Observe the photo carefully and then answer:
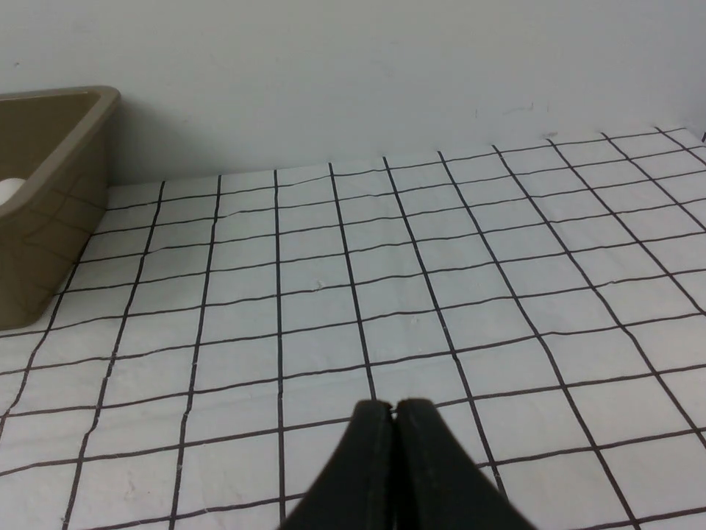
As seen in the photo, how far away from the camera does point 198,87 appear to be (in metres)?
0.556

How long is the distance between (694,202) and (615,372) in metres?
0.201

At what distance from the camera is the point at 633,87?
0.571 m

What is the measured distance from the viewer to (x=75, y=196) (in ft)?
1.537

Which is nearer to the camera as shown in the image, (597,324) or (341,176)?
(597,324)

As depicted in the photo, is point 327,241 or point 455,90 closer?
point 327,241

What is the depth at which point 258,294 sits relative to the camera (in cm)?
43.4

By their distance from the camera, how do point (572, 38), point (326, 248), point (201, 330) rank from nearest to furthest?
1. point (201, 330)
2. point (326, 248)
3. point (572, 38)

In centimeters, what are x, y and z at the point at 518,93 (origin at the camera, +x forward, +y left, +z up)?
(57.0, -14.2, 14.6)

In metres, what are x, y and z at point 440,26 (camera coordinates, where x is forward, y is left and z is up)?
(0.537, -0.070, 0.191)

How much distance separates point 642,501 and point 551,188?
0.288 meters

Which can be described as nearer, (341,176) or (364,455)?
(364,455)

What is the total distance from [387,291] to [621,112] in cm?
30.7

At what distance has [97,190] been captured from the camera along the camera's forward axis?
0.521 meters

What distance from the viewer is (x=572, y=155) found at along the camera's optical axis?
55.8 cm

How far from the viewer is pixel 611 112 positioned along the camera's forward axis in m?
0.583

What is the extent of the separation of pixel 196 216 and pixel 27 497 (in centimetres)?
26.6

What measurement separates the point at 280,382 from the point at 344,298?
0.263ft

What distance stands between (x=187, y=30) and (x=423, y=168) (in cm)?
21.7

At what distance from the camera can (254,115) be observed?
57.0 centimetres

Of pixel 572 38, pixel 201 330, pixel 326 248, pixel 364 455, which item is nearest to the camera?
pixel 364 455

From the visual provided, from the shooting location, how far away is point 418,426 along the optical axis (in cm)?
10.2

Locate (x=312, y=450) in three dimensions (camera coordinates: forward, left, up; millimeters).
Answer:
(318, 19, -88)
